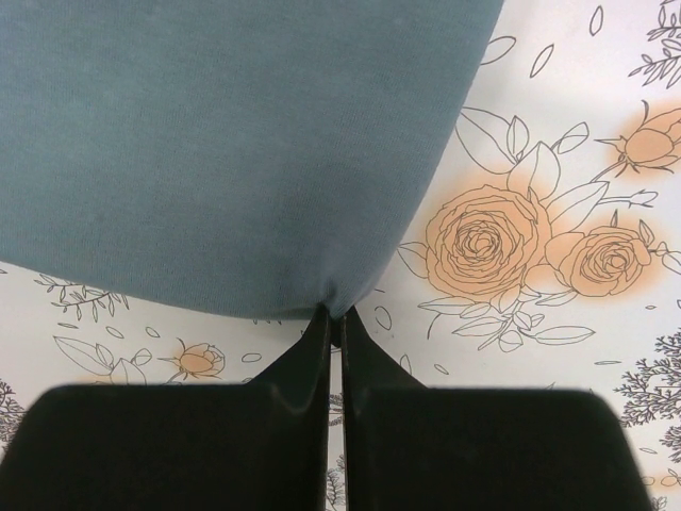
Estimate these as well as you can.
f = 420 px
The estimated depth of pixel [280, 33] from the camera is 111 mm.
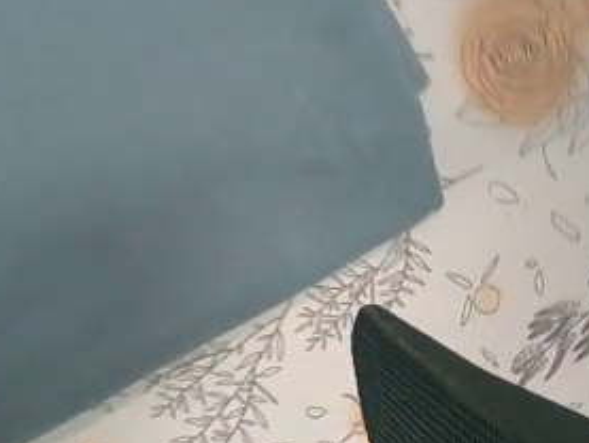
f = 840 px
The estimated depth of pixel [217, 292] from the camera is 234 mm.
